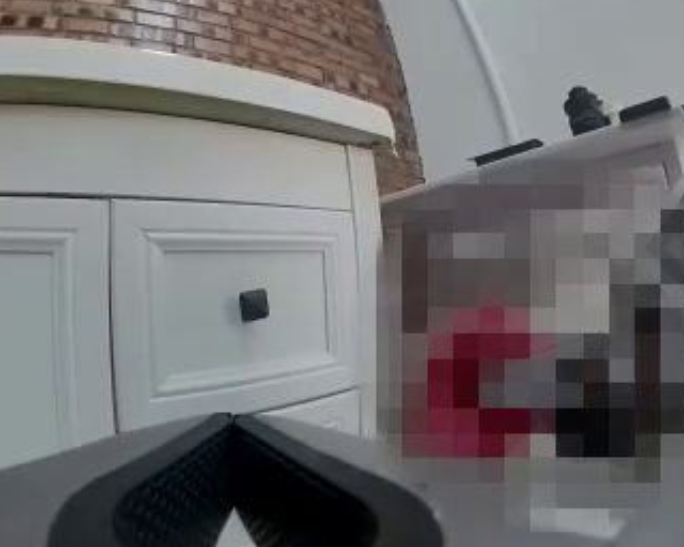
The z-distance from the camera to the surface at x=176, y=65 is 23.8 cm.
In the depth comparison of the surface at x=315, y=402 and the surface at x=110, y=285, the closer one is the surface at x=110, y=285.
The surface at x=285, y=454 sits 8.2 cm from the camera.
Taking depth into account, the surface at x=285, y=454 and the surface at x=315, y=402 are 30.7 cm apart.
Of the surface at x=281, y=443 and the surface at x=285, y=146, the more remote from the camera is the surface at x=285, y=146.
